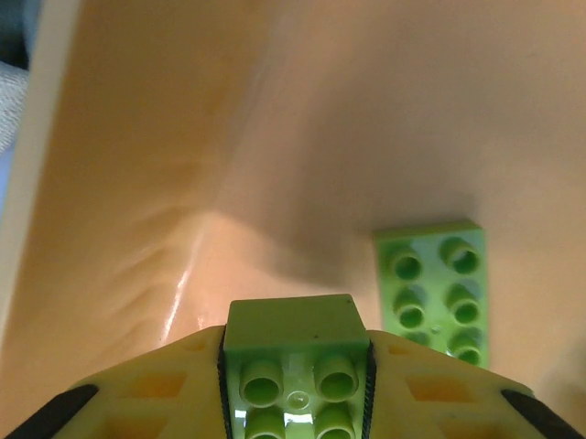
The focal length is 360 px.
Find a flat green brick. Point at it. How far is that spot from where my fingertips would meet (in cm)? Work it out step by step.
Where the fingertips would meet: at (297, 349), depth ≈ 9.3 cm
Flat green brick: at (435, 288), depth ≈ 10.8 cm
Forward = object depth − fingertip depth = 10.8 − 9.3 = 1.5 cm
Right of the fingertips ≈ 4.2 cm
Down from the fingertips ≈ -1.3 cm
Distance = √(forward² + right² + down²) = √(1.5² + 4.2² + (-1.3)²) = 4.6 cm
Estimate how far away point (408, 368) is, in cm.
6.9
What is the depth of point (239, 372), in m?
0.078
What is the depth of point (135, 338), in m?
0.120
